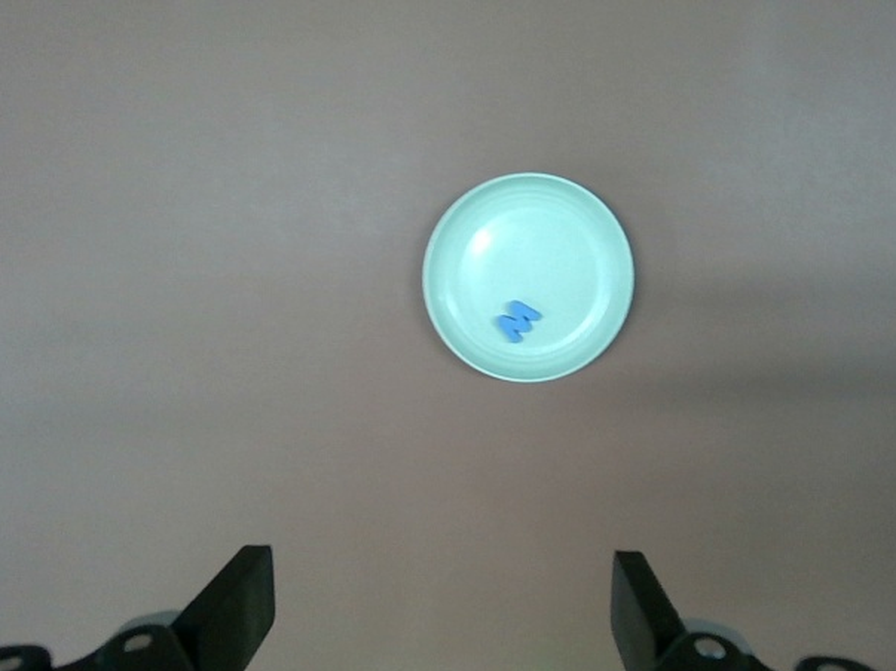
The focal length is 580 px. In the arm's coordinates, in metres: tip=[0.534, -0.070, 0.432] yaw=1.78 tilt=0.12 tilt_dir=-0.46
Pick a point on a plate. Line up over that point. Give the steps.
Plate: pixel (529, 260)
Going straight down, the gripper lands at: (501, 347)
Gap right in the image: about 0.028 m
Gap up in the image: about 0.086 m
Image right, in the arm's axes = (cos(yaw), sin(yaw)) = (cos(1.78), sin(1.78)) = (-0.208, 0.978)
Image up, in the arm's axes = (-sin(yaw), cos(yaw)) = (-0.978, -0.208)
Move = gap right * image right + gap up * image up = 0.028 * (-0.208, 0.978) + 0.086 * (-0.978, -0.208) = (-0.090, 0.009) m
Goal = tip + move = (0.534, -0.070) + (-0.090, 0.009) = (0.444, -0.061) m
Distance to move = sqrt((-0.090)^2 + 0.009^2) = 0.090 m
Lined up before the move (within 0.02 m)? 0.090 >= 0.02, so no
